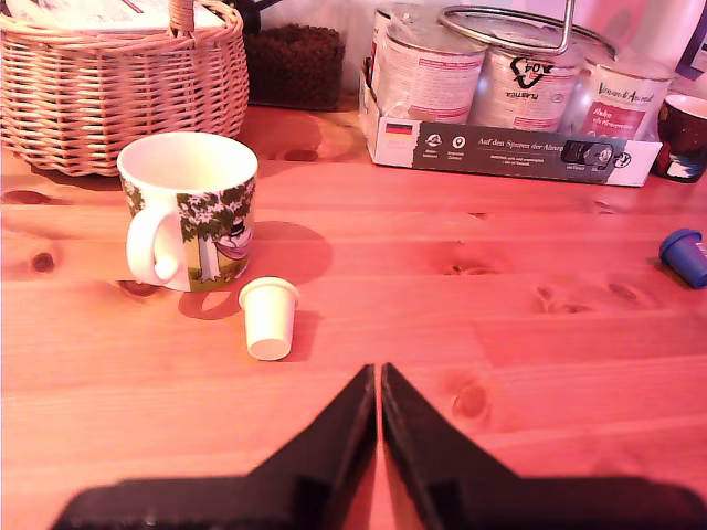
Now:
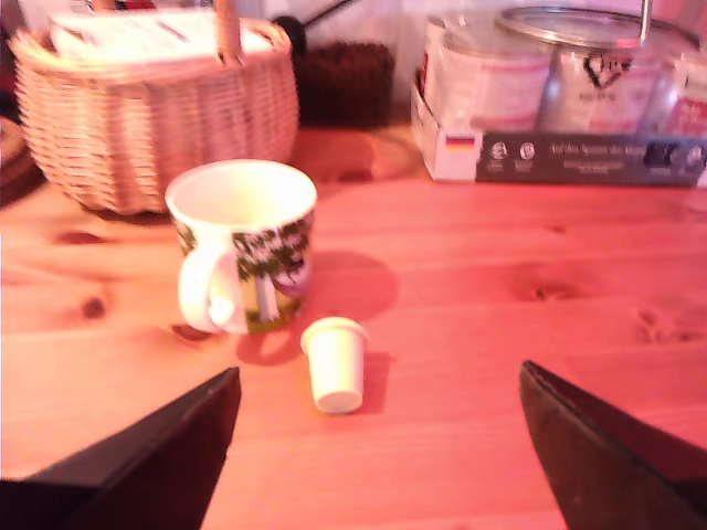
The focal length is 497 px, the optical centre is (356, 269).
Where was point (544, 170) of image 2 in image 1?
[473, 161]
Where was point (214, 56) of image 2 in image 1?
[166, 29]
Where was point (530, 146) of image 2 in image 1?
[462, 137]
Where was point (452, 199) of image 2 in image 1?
[389, 181]
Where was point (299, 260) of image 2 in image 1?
[240, 224]
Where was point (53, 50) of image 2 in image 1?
[7, 11]
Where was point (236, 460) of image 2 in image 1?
[174, 395]
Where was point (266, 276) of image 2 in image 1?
[209, 238]
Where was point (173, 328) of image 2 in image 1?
[120, 283]
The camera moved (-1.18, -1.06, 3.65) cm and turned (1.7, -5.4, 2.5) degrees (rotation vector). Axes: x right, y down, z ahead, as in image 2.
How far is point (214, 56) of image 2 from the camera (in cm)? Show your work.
Match in image 1: (166, 29)
Lens distortion: small
Corrected for the turn = (166, 29) rotated by (-1.7, 5.4, -2.5) degrees = (211, 61)
Shift in y = 61 - 56 = 5 px, too small to triangulate
Estimated depth ≈ 36.3 cm
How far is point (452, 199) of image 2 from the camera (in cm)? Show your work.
Match in image 1: (389, 181)
Lens distortion: small
Corrected for the turn = (389, 181) rotated by (-1.7, 5.4, -2.5) degrees = (433, 193)
Shift in x = 433 - 452 = -19 px
Pixels from centre = 433 - 356 = 77 px
Depth = (focal length · move right - pixels from centre · move ahead) / shift = (497 · (-1.18) - 77 · 3.65) / (-19) = (-586.46 - 281.05) / (-19) = -867.51 / (-19) = 45.7 cm
